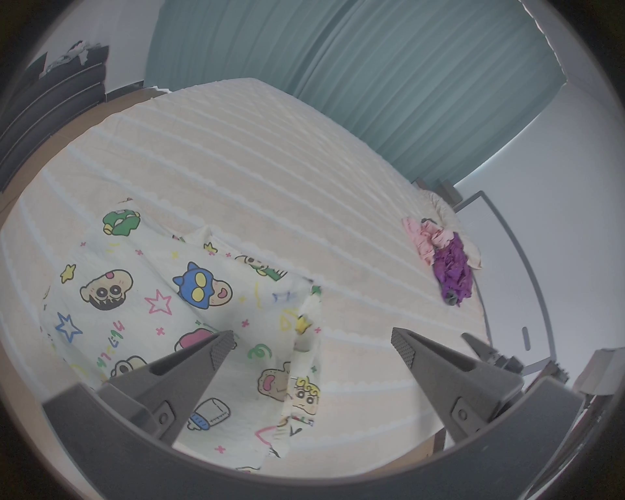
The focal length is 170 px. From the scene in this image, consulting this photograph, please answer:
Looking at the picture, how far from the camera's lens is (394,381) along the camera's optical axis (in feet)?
0.799

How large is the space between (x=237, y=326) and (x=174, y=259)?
0.092 meters

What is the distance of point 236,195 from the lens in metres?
0.263

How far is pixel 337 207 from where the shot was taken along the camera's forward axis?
400mm

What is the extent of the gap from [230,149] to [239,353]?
37.2cm

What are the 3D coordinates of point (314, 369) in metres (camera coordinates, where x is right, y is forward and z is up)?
(0.003, 0.177, -0.143)

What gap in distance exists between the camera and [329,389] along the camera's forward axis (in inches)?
7.43

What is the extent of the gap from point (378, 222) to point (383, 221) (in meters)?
0.037

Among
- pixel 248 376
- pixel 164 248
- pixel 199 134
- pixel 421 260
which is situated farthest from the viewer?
pixel 421 260

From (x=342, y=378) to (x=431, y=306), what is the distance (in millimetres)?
394

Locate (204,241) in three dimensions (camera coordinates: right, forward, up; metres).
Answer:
(-0.139, 0.196, 0.012)

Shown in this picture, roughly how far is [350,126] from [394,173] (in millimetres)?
600

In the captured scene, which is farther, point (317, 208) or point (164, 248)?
point (317, 208)

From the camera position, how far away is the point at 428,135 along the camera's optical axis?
1.112 m

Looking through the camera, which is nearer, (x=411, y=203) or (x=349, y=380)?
(x=349, y=380)

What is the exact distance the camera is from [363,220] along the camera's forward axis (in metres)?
0.436

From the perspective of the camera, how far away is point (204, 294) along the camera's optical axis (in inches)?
5.84

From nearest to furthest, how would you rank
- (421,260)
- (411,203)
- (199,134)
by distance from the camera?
(199,134) → (421,260) → (411,203)

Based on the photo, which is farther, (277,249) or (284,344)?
(277,249)

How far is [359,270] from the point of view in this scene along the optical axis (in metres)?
0.331

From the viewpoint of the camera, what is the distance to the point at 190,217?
8.00 inches

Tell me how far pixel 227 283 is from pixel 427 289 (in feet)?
1.808

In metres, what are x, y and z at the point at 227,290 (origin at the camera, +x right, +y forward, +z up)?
(-0.087, 0.161, -0.041)
